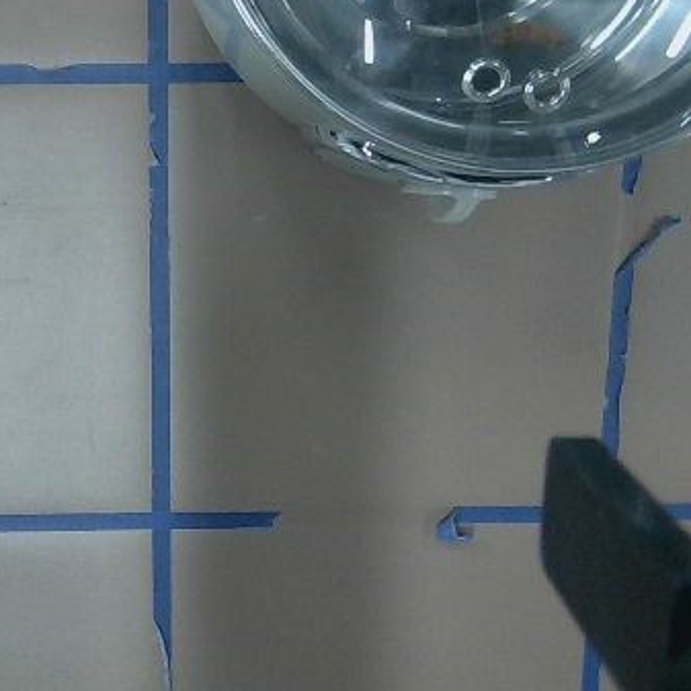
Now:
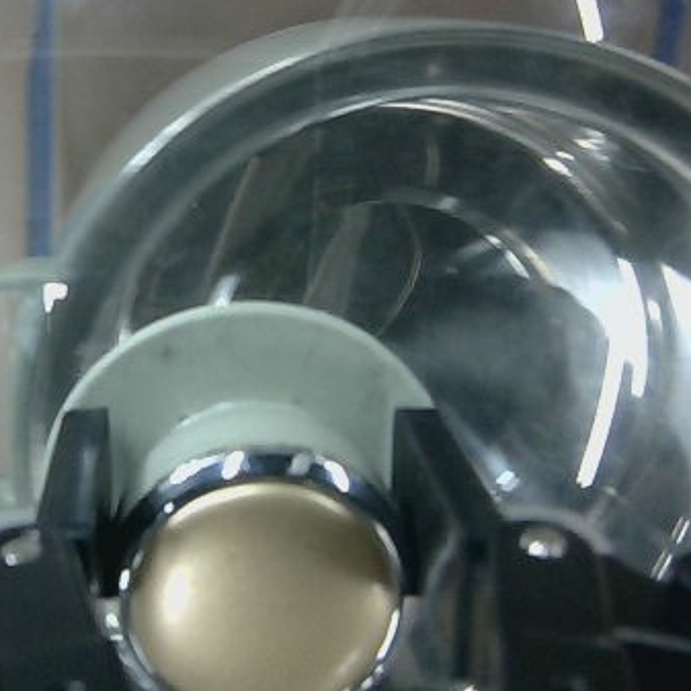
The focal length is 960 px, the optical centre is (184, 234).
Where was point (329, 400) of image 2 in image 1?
out of view
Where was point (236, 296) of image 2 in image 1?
out of view
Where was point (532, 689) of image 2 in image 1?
on the gripper
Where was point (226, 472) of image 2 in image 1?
out of view
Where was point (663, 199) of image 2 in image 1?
out of view
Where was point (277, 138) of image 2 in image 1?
out of view
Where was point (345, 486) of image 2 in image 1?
out of view
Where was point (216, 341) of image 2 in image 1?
out of view
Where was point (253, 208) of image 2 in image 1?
out of view
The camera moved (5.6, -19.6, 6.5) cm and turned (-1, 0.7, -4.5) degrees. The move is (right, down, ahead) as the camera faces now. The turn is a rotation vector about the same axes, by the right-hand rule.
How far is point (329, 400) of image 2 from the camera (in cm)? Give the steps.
Same point in image 1: out of view, so can't triangulate
Depth: about 15.2 cm
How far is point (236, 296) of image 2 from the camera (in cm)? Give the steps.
Same point in image 1: out of view, so can't triangulate
Depth: about 23.0 cm
